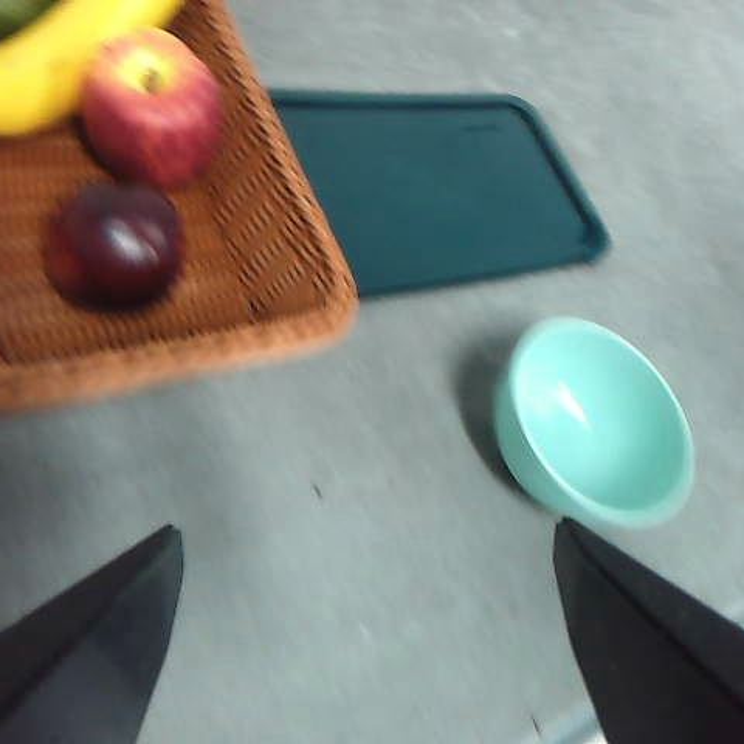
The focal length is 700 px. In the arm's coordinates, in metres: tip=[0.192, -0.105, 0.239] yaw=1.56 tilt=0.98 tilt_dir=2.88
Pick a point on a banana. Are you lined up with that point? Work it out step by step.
Banana: at (27, 70)
Going straight down, the gripper lands at: (188, 713)
Gap right in the image ≈ -0.127 m
Gap up in the image ≈ 0.270 m
Image right, in the arm's axes = (cos(yaw), sin(yaw)) = (cos(1.56), sin(1.56)) = (0.011, 1.000)
Image up, in the arm's axes = (-sin(yaw), cos(yaw)) = (-1.000, 0.011)
Move = gap right * image right + gap up * image up = -0.127 * (0.011, 1.000) + 0.270 * (-1.000, 0.011) = (-0.271, -0.124) m
New position = tip + move = (0.192, -0.105) + (-0.271, -0.124) = (-0.079, -0.229) m
Distance to move = sqrt((-0.271)^2 + (-0.124)^2) = 0.298 m
Lined up (within 0.02 m)? 0.298 >= 0.02, so no
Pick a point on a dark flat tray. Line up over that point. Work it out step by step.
Dark flat tray: at (437, 186)
Going straight down, the gripper lands at: (188, 713)
Gap right in the image ≈ 0.125 m
Gap up in the image ≈ 0.347 m
Image right, in the arm's axes = (cos(yaw), sin(yaw)) = (cos(1.56), sin(1.56)) = (0.011, 1.000)
Image up, in the arm's axes = (-sin(yaw), cos(yaw)) = (-1.000, 0.011)
Move = gap right * image right + gap up * image up = 0.125 * (0.011, 1.000) + 0.347 * (-1.000, 0.011) = (-0.346, 0.129) m
New position = tip + move = (0.192, -0.105) + (-0.346, 0.129) = (-0.154, 0.024) m
Distance to move = sqrt((-0.346)^2 + 0.129^2) = 0.369 m
Lined up before the move (within 0.02 m)? 0.369 >= 0.02, so no
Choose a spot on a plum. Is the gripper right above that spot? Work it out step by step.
Plum: at (113, 242)
Going straight down, the gripper lands at: (188, 713)
Gap right in the image ≈ -0.069 m
Gap up in the image ≈ 0.171 m
Image right, in the arm's axes = (cos(yaw), sin(yaw)) = (cos(1.56), sin(1.56)) = (0.011, 1.000)
Image up, in the arm's axes = (-sin(yaw), cos(yaw)) = (-1.000, 0.011)
Move = gap right * image right + gap up * image up = -0.069 * (0.011, 1.000) + 0.171 * (-1.000, 0.011) = (-0.172, -0.067) m
New position = tip + move = (0.192, -0.105) + (-0.172, -0.067) = (0.020, -0.172) m
Distance to move = sqrt((-0.172)^2 + (-0.067)^2) = 0.185 m
Lined up (within 0.02 m)? 0.185 >= 0.02, so no
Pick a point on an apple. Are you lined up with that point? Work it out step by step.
Apple: at (154, 106)
Going straight down, the gripper lands at: (188, 713)
Gap right in the image ≈ -0.066 m
Gap up in the image ≈ 0.254 m
Image right, in the arm's axes = (cos(yaw), sin(yaw)) = (cos(1.56), sin(1.56)) = (0.011, 1.000)
Image up, in the arm's axes = (-sin(yaw), cos(yaw)) = (-1.000, 0.011)
Move = gap right * image right + gap up * image up = -0.066 * (0.011, 1.000) + 0.254 * (-1.000, 0.011) = (-0.255, -0.063) m
New position = tip + move = (0.192, -0.105) + (-0.255, -0.063) = (-0.063, -0.168) m
Distance to move = sqrt((-0.255)^2 + (-0.063)^2) = 0.263 m
Lined up (within 0.02 m)? 0.263 >= 0.02, so no
